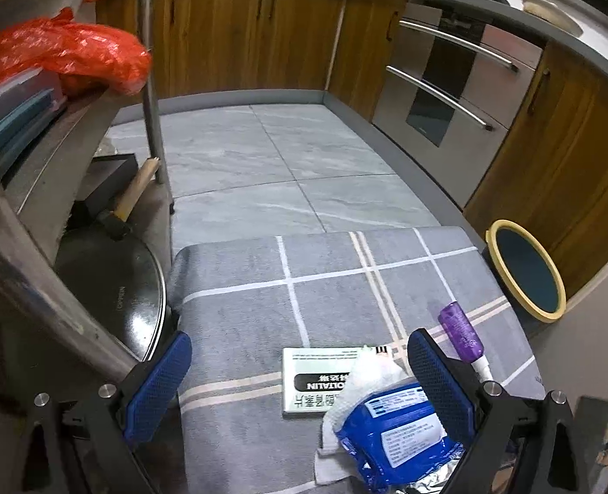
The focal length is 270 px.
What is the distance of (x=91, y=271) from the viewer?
11.54 inches

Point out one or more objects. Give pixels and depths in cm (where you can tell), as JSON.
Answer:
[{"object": "black pan lid", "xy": [117, 296], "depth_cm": 27.9}, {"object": "box", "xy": [314, 388], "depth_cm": 24.3}, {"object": "white tissue", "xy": [366, 379], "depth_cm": 25.3}, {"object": "orange bag", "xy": [58, 56]}, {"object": "mallet", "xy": [129, 200], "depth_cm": 41.8}]

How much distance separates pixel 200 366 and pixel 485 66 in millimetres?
949

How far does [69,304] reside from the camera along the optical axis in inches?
4.13

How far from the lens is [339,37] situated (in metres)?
1.102

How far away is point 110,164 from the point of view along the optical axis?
0.434 m

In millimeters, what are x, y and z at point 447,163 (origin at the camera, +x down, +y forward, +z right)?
(-282, 777, 477)

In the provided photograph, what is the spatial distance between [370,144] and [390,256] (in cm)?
90.2

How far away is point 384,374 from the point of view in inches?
10.25

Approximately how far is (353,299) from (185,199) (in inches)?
24.59

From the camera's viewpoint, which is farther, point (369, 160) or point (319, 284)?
point (369, 160)

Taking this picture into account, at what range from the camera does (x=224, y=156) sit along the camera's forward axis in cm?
93.0

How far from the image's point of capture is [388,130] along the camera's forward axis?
39.90 inches

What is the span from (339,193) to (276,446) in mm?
774

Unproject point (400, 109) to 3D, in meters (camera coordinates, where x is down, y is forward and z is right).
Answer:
(-0.541, 0.912, 0.377)

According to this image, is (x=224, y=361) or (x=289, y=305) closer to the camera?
(x=224, y=361)

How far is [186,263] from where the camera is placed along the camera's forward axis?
0.346m

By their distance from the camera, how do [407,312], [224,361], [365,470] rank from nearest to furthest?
[365,470], [224,361], [407,312]
